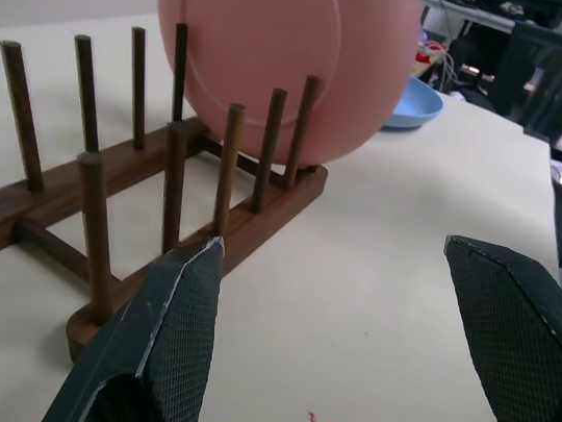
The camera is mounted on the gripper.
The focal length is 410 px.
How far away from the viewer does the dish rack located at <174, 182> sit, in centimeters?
Depth: 17.2 cm.
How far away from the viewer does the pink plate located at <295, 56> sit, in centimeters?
Depth: 24.9 cm.
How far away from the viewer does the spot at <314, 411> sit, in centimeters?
Depth: 17.5 cm.
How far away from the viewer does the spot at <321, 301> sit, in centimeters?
Depth: 22.8 cm.
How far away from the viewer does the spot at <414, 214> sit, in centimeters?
Depth: 32.3 cm.
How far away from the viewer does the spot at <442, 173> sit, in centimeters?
Depth: 39.8 cm.
